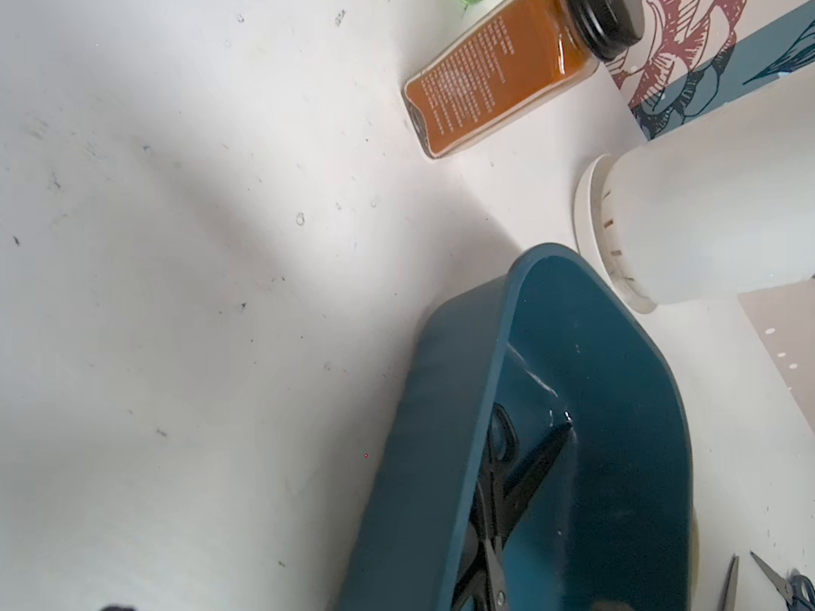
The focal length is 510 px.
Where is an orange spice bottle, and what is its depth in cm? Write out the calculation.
Location: (568, 20)
Edges: (495, 8), (551, 97)
Apparent size = √((551 - 495)² + (97 - 8)²) = 105 px
True size ≈ 4.4 cm
Distance from the camera = focal length · true size / apparent size = 510 · 4.4 / 105 = 21.4 cm
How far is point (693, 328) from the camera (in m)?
0.494
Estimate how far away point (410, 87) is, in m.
0.271
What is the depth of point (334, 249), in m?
0.228
